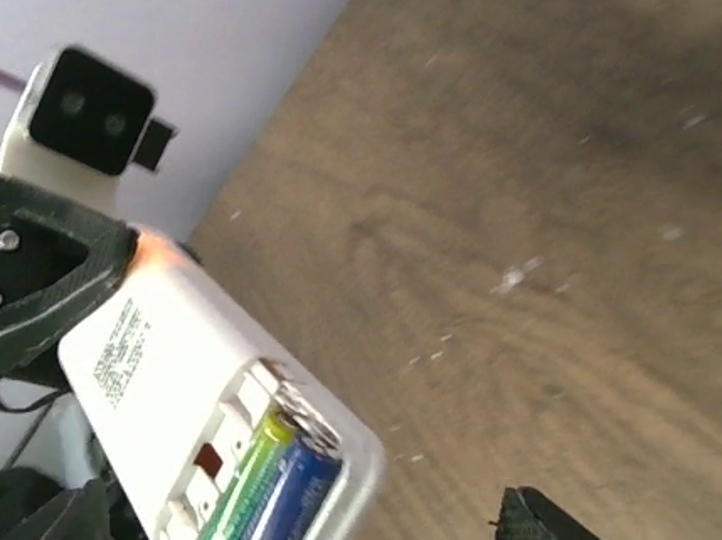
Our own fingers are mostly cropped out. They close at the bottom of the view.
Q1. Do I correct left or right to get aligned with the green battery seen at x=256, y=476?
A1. Left

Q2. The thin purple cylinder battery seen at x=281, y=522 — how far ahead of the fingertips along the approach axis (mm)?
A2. 20 millimeters

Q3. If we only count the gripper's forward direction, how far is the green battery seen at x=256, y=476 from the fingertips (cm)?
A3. 3 centimeters

